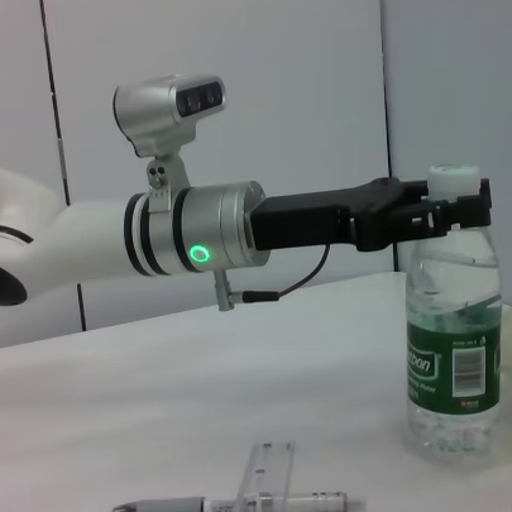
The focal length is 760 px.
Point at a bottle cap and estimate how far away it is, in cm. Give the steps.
Location: (450, 182)
Edge pixels: (427, 182), (479, 182)
Size in the image = 479 - 427 = 52 px
Actual size ≈ 3.1 cm
Distance = focal length * actual size / size in the image = 760 * 3.1 / 52 = 45.3 cm
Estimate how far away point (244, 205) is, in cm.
49.1
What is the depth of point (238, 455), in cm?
53.7
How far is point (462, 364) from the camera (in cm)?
46.7
